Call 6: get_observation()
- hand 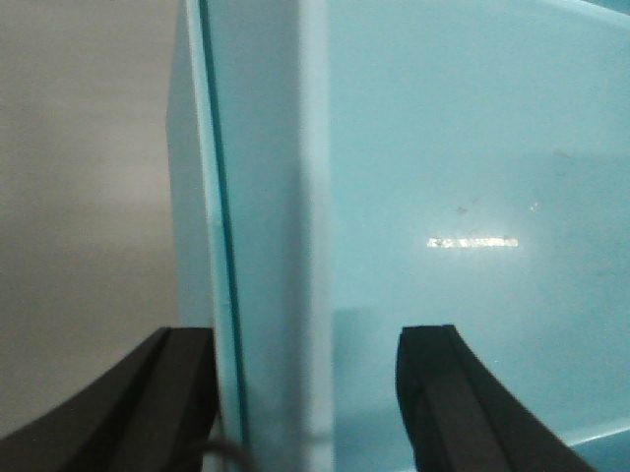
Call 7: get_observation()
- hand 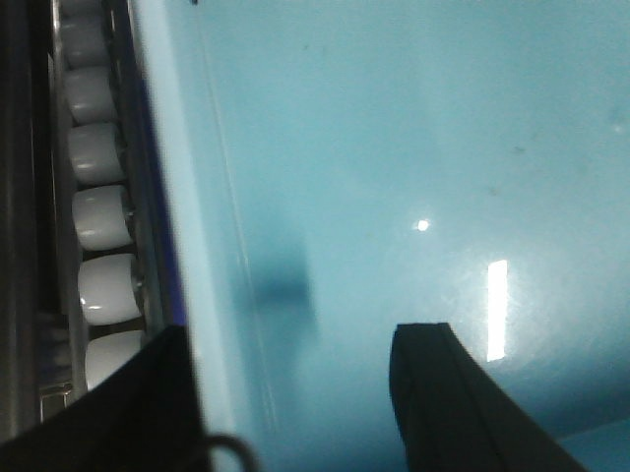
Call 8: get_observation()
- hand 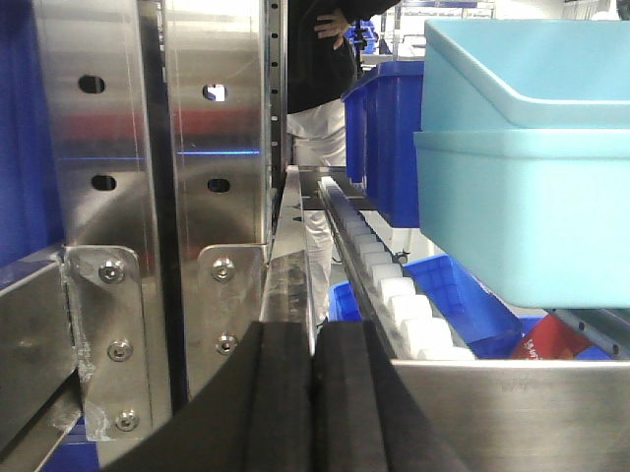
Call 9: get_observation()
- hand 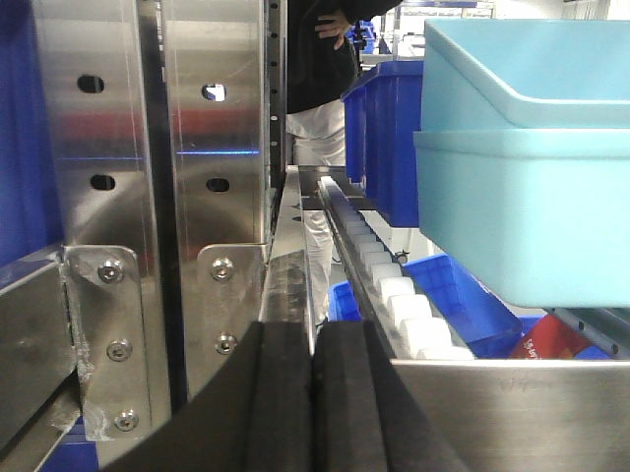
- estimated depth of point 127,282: 10in
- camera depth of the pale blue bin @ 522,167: 10in
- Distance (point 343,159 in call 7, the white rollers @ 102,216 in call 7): 5in
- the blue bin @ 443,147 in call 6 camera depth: 7in
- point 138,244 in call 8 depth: 10in
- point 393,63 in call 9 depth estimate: 19in
